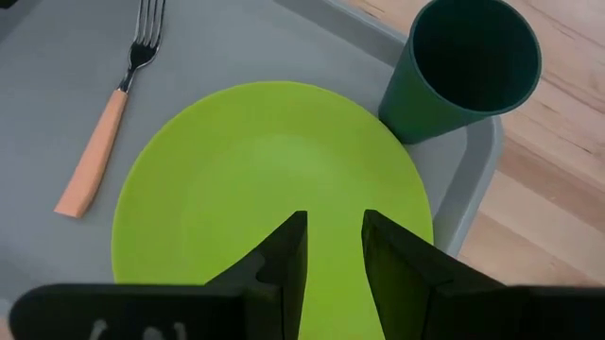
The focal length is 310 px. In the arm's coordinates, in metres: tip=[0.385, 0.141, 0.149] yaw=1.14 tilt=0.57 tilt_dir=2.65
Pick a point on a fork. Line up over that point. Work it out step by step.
Fork: at (80, 190)
Where the gripper would land: (309, 231)
Gap right in the image ≈ -0.181 m
Gap up in the image ≈ 0.030 m
Image right, in the arm's axes = (cos(yaw), sin(yaw)) = (cos(1.14), sin(1.14)) = (0.418, 0.909)
Image up, in the arm's axes = (-sin(yaw), cos(yaw)) = (-0.909, 0.418)
Move = gap right × image right + gap up × image up = -0.181 × (0.418, 0.909) + 0.030 × (-0.909, 0.418) = (-0.103, -0.152) m
Goal = tip + move = (0.385, 0.141) + (-0.103, -0.152) = (0.282, -0.011) m
Length of the move = √((-0.103)² + (-0.152)²) = 0.184 m
Already lined up (within 0.02 m)? 0.184 ≥ 0.02, so no
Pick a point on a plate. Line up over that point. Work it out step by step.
Plate: at (274, 150)
Where the gripper would land: (309, 231)
Gap right in the image ≈ -0.031 m
Gap up in the image ≈ 0.067 m
Image right, in the arm's axes = (cos(yaw), sin(yaw)) = (cos(1.14), sin(1.14)) = (0.418, 0.909)
Image up, in the arm's axes = (-sin(yaw), cos(yaw)) = (-0.909, 0.418)
Move = gap right × image right + gap up × image up = -0.031 × (0.418, 0.909) + 0.067 × (-0.909, 0.418) = (-0.074, 0.000) m
Goal = tip + move = (0.385, 0.141) + (-0.074, 0.000) = (0.311, 0.141) m
Length of the move = √((-0.074)² + 0.000²) = 0.074 m
Already lined up (within 0.02 m)? 0.074 ≥ 0.02, so no
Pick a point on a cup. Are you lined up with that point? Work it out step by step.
Cup: at (465, 76)
Where the gripper would land: (309, 231)
Gap right in the image ≈ 0.114 m
Gap up in the image ≈ 0.114 m
Image right, in the arm's axes = (cos(yaw), sin(yaw)) = (cos(1.14), sin(1.14)) = (0.418, 0.909)
Image up, in the arm's axes = (-sin(yaw), cos(yaw)) = (-0.909, 0.418)
Move = gap right × image right + gap up × image up = 0.114 × (0.418, 0.909) + 0.114 × (-0.909, 0.418) = (-0.056, 0.151) m
Goal = tip + move = (0.385, 0.141) + (-0.056, 0.151) = (0.329, 0.292) m
Length of the move = √((-0.056)² + 0.151²) = 0.161 m
Lined up (within 0.02 m)? 0.161 ≥ 0.02, so no
